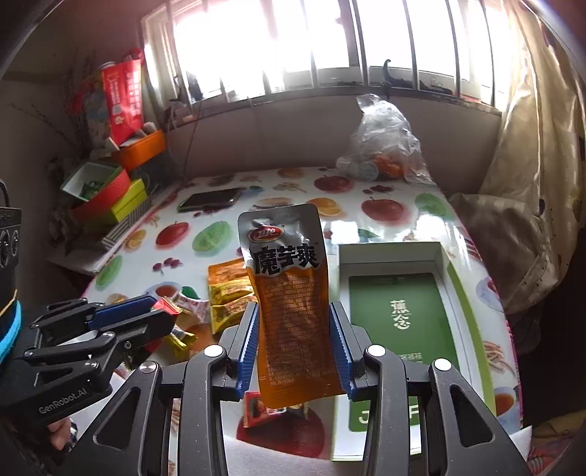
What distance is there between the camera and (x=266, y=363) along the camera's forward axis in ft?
0.357

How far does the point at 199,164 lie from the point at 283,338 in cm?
72.0

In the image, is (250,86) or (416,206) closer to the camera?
(416,206)

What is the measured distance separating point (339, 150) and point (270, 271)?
0.557 meters

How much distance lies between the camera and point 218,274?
1.053 feet

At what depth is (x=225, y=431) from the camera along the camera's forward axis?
160 mm

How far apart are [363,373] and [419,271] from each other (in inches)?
9.71

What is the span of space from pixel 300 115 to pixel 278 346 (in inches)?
24.03

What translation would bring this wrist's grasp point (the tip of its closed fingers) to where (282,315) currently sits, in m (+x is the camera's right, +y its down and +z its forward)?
(-0.006, 0.000, -0.010)

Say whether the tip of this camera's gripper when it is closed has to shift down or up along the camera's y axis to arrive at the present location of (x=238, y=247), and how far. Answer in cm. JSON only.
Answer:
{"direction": "up", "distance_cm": 3.9}

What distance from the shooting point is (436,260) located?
0.265 meters

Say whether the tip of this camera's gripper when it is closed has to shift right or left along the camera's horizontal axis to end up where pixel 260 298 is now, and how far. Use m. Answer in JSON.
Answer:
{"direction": "left", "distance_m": 0.019}

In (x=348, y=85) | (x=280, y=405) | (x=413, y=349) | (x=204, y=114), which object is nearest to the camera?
(x=280, y=405)

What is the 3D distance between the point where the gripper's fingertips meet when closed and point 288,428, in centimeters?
13.2

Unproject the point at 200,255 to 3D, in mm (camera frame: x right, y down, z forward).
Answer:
(-160, 11, 371)

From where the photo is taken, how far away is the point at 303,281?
127 mm

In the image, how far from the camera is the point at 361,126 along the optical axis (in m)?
0.424

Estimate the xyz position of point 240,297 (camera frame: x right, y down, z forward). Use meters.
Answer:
(-0.064, 0.060, 0.271)

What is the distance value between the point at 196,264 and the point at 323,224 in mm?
228

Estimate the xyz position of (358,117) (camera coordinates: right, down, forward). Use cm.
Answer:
(17.8, -35.6, 51.5)

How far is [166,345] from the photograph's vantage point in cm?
24.1

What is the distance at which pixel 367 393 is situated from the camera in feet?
0.209

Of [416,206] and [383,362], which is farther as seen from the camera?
[416,206]

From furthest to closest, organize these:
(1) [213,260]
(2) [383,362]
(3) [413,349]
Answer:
(1) [213,260], (3) [413,349], (2) [383,362]

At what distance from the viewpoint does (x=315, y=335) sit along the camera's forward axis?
0.116 meters

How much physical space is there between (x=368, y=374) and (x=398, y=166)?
1.628 ft

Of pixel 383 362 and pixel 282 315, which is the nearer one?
pixel 383 362
